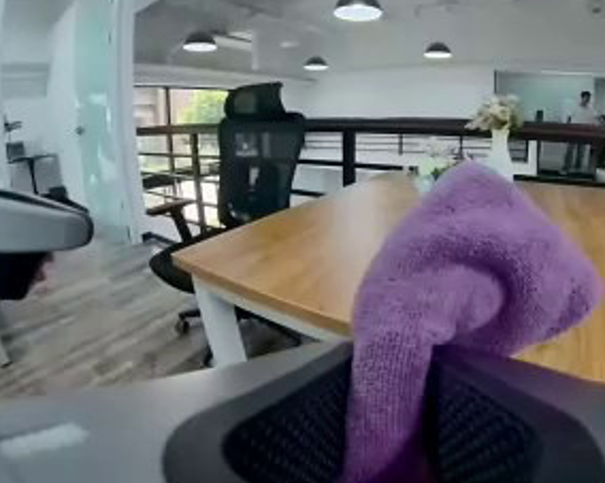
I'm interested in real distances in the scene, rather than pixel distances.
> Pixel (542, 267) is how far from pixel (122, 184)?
3102 mm
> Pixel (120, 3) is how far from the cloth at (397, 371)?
3281 mm
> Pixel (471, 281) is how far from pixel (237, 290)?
460 mm
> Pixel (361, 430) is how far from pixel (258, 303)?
405 mm
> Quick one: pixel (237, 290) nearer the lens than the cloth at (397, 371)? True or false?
False
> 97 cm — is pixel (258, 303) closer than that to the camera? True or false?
True
